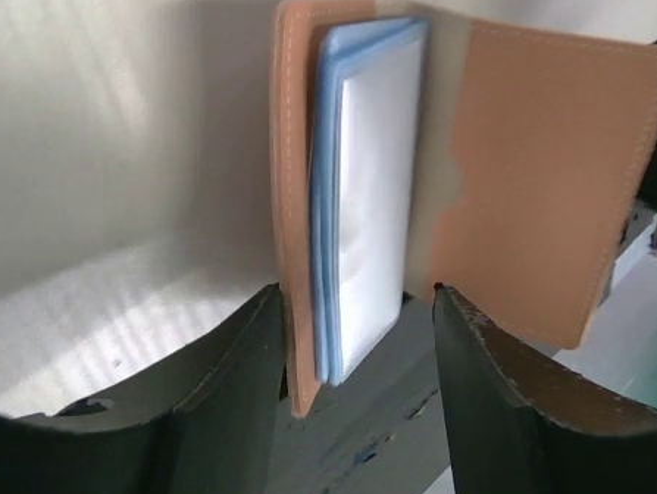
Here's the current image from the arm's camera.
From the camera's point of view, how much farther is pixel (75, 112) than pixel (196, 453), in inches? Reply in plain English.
My estimate is 2 inches.
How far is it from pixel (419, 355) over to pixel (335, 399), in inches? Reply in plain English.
Close to 2 inches.
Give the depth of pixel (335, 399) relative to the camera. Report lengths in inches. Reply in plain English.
About 9 inches.
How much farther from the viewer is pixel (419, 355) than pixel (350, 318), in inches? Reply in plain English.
It's 3 inches deeper.
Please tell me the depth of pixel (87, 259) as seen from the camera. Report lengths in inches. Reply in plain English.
Around 6 inches.
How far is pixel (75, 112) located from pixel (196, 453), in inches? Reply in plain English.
Looks like 3 inches.
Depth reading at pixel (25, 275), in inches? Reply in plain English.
It's 5 inches away.
